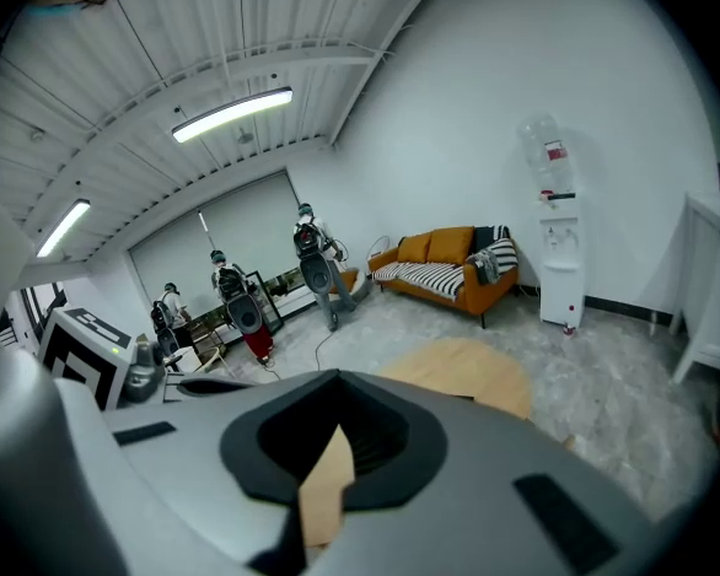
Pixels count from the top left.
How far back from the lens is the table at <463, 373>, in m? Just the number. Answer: 0.586
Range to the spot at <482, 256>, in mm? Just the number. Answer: 1194
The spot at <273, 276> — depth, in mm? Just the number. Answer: 3102
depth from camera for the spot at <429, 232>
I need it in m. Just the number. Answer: 2.070
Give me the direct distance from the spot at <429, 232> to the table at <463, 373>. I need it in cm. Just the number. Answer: 181.3
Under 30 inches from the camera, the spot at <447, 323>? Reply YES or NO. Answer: NO
